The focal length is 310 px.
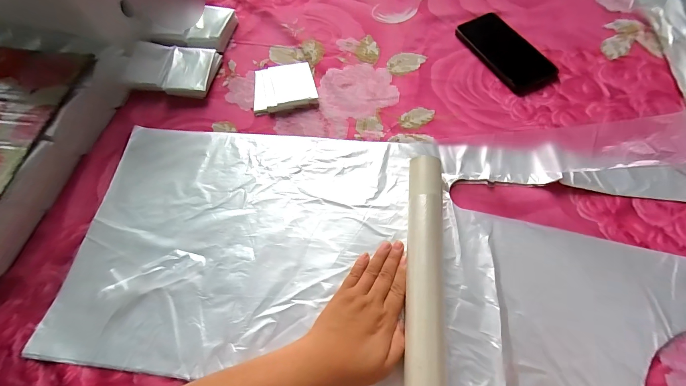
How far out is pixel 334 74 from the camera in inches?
19.12

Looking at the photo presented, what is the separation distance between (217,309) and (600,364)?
0.393 metres

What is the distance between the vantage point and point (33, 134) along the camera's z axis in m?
0.377

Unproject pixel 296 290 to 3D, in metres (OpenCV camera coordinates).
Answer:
(-0.053, 0.110, 0.345)

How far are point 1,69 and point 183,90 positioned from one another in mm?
223

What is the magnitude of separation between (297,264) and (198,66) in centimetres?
34.9

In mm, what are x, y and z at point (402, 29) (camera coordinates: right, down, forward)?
(102, -281, 525)

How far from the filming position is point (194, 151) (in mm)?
427

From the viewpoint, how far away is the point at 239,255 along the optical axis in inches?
14.43

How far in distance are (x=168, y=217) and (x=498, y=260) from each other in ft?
1.316

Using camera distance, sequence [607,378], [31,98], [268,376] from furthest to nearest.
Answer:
[31,98], [607,378], [268,376]

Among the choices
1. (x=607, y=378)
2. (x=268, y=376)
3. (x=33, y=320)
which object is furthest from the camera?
(x=33, y=320)

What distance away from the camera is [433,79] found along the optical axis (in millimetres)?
472

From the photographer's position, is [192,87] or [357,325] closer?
[357,325]

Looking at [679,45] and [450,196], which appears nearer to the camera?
[450,196]

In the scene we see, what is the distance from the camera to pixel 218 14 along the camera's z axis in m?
0.523

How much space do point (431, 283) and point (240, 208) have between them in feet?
0.811

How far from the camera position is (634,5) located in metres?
0.499

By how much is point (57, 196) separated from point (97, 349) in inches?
8.73

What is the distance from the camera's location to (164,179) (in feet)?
1.344

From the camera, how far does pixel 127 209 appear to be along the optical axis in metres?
0.398

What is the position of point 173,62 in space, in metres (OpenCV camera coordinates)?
(-0.265, -0.204, 0.477)

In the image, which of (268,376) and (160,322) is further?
(160,322)
